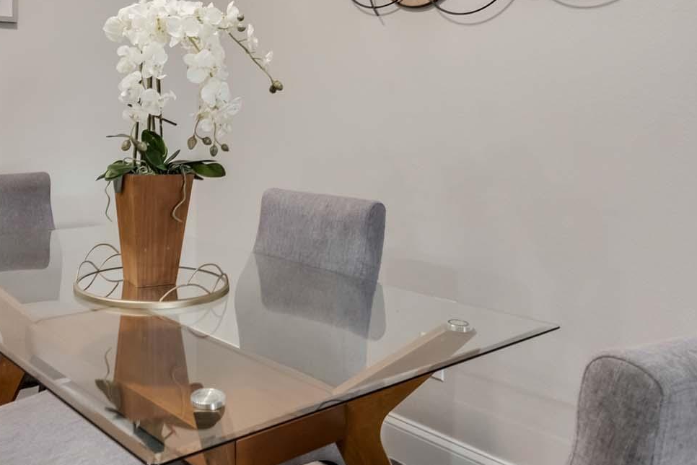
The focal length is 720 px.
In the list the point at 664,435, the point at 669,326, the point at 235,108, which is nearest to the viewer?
the point at 664,435

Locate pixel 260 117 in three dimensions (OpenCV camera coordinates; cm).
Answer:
(-38, -49, 299)

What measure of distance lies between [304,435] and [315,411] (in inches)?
13.9

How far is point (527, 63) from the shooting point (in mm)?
2223

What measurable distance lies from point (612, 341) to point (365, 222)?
2.30 ft

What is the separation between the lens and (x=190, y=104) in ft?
10.6

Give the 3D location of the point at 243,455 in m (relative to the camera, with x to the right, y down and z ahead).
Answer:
(-0.21, 0.40, 1.39)

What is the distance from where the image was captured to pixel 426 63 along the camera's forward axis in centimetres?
244

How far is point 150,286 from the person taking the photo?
1.69 m

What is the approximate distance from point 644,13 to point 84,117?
1.96m

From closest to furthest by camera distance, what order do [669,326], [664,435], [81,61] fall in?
1. [664,435]
2. [669,326]
3. [81,61]

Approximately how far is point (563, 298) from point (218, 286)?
0.99m

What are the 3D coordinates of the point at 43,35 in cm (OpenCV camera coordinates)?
(-120, -78, 260)

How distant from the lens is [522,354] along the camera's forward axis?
2.35 m

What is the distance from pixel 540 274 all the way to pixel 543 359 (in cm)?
24

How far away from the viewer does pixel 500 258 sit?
2.35 metres

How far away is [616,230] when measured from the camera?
2130 mm

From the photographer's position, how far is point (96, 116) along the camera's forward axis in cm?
281

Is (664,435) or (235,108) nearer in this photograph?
(664,435)

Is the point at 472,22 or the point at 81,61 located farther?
the point at 81,61

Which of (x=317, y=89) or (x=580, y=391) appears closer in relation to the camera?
(x=580, y=391)

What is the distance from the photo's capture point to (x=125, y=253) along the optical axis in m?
1.66

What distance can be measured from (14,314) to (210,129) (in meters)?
0.60
